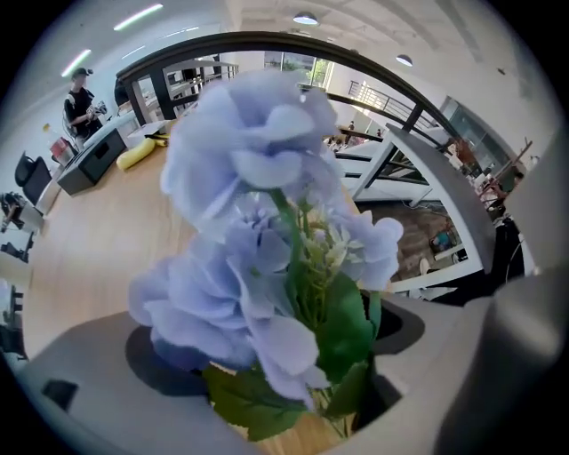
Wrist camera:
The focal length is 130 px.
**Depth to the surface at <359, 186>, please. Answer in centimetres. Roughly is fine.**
The depth is 83 cm.

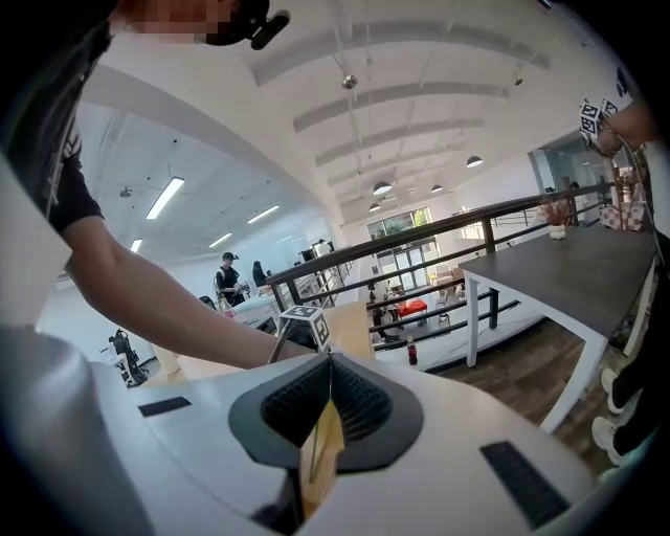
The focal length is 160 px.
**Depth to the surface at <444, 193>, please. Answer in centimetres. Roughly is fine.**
The depth is 585 cm.

